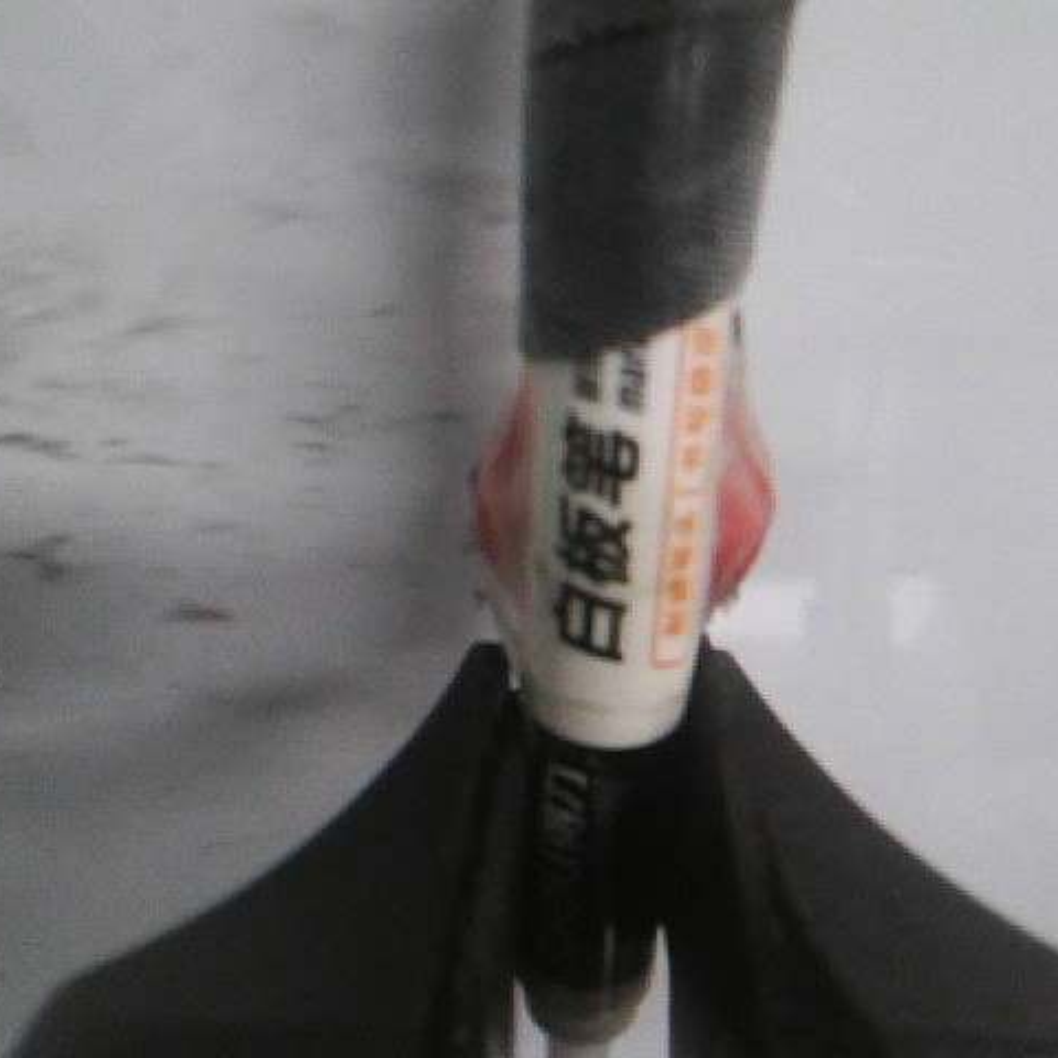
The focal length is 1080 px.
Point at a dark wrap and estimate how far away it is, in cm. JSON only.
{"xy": [651, 93], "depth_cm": 7.0}
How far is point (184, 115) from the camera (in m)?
0.110
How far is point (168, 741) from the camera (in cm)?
15.5
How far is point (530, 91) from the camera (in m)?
0.075
